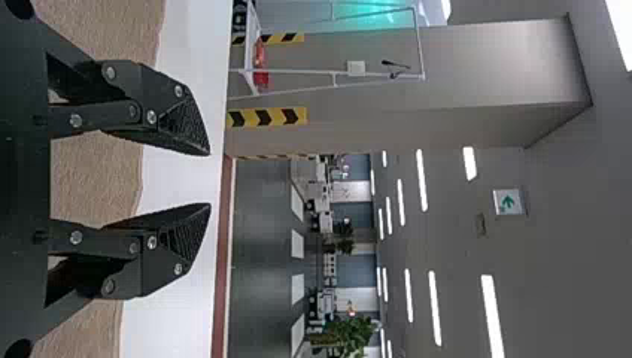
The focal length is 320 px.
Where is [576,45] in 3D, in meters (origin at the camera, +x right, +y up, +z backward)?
(1.762, 0.912, -2.214)

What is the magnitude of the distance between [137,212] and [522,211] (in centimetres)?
323.4

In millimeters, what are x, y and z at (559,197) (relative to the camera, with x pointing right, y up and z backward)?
(1841, -154, -2472)

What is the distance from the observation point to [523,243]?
299.3 cm

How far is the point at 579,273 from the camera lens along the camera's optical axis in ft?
7.55

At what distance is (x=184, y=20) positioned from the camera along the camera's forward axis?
462mm

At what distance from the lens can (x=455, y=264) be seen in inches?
191.09

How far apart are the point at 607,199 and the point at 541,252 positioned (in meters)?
0.86

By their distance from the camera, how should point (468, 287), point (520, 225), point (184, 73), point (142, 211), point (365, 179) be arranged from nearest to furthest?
point (142, 211) < point (184, 73) < point (520, 225) < point (468, 287) < point (365, 179)

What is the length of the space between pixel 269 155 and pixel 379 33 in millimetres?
1386

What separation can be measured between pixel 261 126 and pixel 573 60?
2.20 meters

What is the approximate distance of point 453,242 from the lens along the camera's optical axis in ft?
16.14

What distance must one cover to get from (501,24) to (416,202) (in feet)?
17.00

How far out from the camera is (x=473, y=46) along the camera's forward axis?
226.9 centimetres

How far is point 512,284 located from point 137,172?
12.244ft

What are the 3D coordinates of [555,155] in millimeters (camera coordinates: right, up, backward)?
(1830, 170, -2505)

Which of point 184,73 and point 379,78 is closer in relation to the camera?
point 184,73

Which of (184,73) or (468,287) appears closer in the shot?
(184,73)

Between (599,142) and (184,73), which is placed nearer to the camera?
(184,73)

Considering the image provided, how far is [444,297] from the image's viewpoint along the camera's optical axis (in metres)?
5.40

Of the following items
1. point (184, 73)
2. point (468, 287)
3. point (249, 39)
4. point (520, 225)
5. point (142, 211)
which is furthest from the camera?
point (468, 287)

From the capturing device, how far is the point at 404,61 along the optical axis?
2.29m

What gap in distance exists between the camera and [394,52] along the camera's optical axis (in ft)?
7.58
